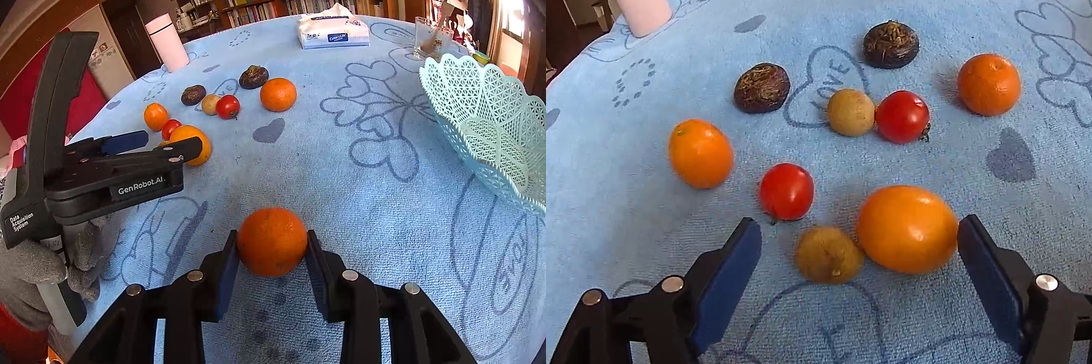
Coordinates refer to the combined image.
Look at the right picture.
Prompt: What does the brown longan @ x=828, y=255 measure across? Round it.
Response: Close to 3 cm.

